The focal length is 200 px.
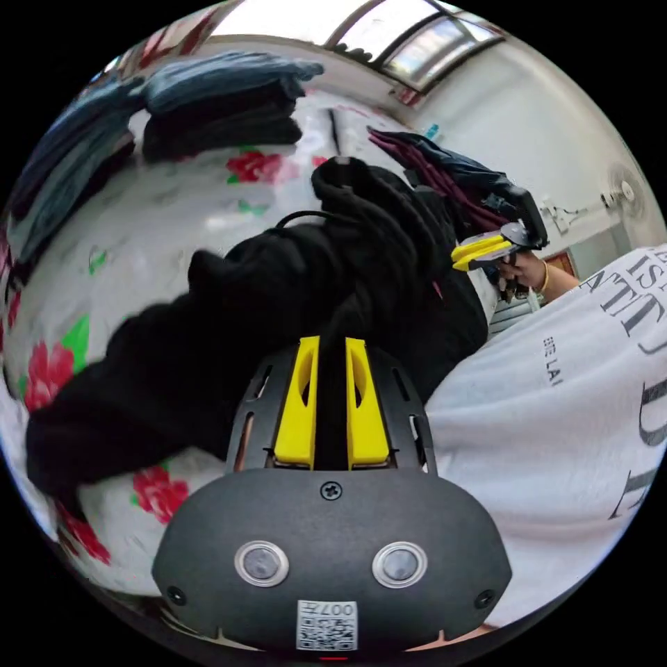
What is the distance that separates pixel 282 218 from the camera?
0.271 metres

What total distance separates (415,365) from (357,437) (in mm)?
243

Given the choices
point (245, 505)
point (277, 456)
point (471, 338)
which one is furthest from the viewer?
point (471, 338)

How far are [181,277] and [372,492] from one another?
0.883ft

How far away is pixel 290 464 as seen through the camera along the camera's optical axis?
60mm

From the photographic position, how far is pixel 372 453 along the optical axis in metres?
0.062

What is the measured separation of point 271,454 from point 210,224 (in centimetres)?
30.0

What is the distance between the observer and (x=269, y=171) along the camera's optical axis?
0.920 ft

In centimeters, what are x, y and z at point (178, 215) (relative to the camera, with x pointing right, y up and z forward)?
(-22.6, 18.1, 19.2)

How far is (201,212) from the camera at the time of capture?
21.1cm

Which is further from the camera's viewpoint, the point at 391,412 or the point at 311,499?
the point at 391,412

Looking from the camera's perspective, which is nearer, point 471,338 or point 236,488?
point 236,488

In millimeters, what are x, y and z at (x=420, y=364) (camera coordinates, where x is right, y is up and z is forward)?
(134, -38, 288)

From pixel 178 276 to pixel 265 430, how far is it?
9.04 inches

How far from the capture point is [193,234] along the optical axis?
20.1 cm

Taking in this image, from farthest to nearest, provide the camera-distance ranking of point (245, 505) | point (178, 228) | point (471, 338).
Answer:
point (471, 338) → point (178, 228) → point (245, 505)

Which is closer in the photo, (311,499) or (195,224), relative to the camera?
(311,499)

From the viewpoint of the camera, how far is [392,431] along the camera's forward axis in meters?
0.069

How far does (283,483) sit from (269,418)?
0.029 meters

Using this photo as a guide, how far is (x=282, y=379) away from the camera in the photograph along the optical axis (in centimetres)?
8.8

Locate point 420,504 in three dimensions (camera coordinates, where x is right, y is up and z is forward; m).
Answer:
(0.024, -0.047, 0.041)

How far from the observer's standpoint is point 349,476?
4.9 cm

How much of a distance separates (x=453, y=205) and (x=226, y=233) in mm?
676
